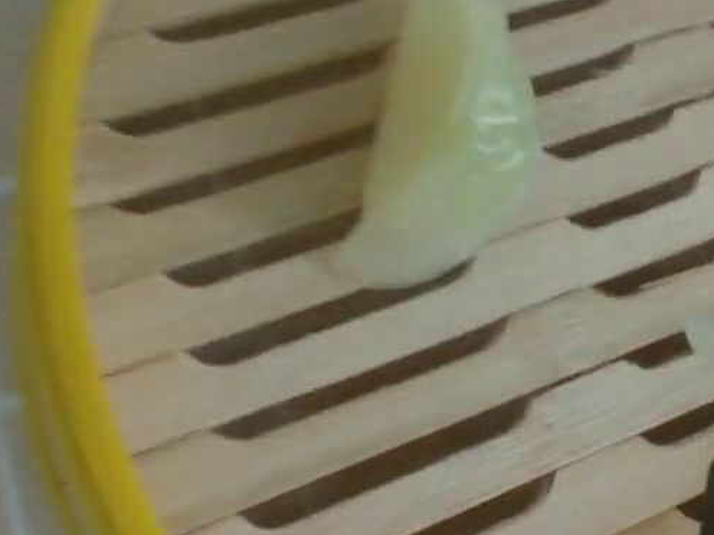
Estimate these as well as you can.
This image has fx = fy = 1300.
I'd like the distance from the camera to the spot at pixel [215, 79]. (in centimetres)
The camera is 22.8 cm from the spot at pixel [215, 79].
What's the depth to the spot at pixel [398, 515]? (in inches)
Roughly 8.3 in.
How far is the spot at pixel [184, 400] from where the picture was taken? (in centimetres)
Its depth is about 20.7 cm.
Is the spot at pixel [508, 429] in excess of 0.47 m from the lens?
Nope.
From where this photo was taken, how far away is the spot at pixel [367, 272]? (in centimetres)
The spot at pixel [367, 272] sits about 21.6 cm away.
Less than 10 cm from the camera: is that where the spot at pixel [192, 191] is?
Nope.
